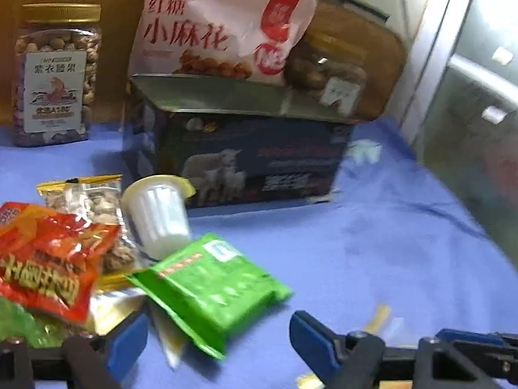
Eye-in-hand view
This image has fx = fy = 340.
Prompt: Given the white jelly cup @ (159, 212) and the pink bag @ (215, 30), return the one closer to the camera.
Response: The white jelly cup

Prompt: Measure the width of the white jelly cup @ (159, 212) from the image.
Response: 0.040 metres

Prompt: For the nut jar @ (56, 75) and the orange-red packet @ (35, 259), whose distance to the camera is larger?
Response: The nut jar

Prompt: For a 0.1 metres opening, is the green packet @ (215, 286) narrow enough? Yes or no?
Response: Yes

Prompt: Compare the depth of the blue cloth @ (372, 255) and the green packet @ (215, 286). Which is farther?
Response: The blue cloth

